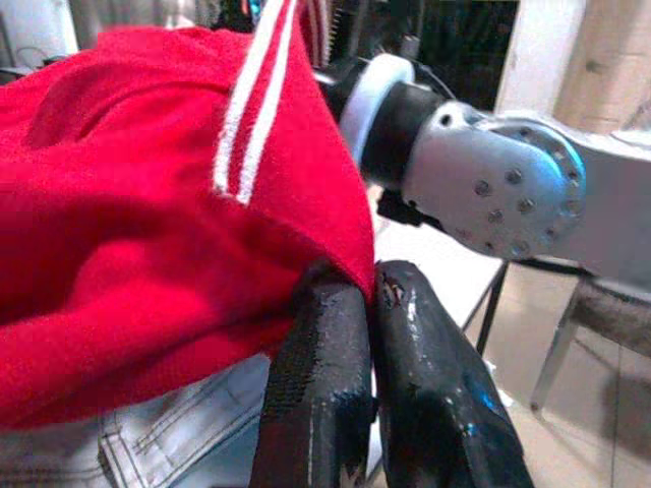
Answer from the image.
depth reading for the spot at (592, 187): 0.158 metres
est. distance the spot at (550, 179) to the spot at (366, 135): 0.076 metres
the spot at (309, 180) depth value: 0.072 metres
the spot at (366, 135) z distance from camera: 0.181 metres
